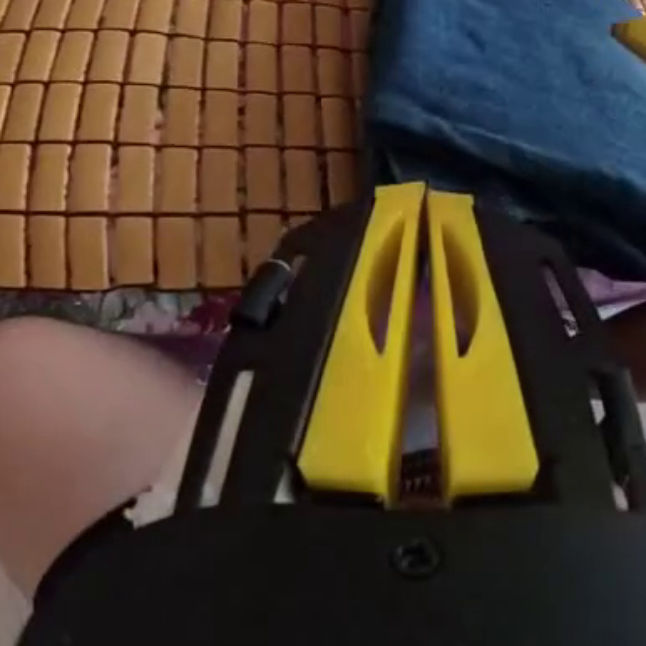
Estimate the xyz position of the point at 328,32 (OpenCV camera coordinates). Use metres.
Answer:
(-0.004, -0.231, 0.334)

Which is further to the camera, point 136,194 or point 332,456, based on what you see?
point 136,194

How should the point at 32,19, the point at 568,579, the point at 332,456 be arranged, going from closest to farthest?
the point at 568,579, the point at 332,456, the point at 32,19

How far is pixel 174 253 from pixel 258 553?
26.6 cm

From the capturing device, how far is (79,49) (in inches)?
11.49

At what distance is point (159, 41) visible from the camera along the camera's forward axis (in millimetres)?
306

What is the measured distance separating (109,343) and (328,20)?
0.985 feet

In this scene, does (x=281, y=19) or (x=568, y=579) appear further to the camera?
(x=281, y=19)

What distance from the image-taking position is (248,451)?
7.4 cm

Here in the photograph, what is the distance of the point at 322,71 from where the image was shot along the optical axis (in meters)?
0.329

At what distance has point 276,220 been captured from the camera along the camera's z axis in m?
0.313

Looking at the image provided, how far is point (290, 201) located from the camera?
1.032ft

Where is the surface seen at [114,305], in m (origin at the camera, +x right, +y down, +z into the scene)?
(-0.142, -0.006, 0.314)

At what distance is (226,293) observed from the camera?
1.048 feet

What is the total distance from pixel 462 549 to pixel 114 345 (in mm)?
307

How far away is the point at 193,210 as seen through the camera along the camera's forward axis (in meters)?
0.303

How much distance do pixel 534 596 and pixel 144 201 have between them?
304mm

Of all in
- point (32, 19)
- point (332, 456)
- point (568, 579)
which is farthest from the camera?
point (32, 19)

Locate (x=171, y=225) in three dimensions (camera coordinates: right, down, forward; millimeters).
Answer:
(-100, -59, 300)

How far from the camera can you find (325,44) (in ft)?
1.091

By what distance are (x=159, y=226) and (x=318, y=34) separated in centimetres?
19.8

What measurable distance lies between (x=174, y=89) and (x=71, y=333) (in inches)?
7.21

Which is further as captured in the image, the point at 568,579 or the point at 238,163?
the point at 238,163
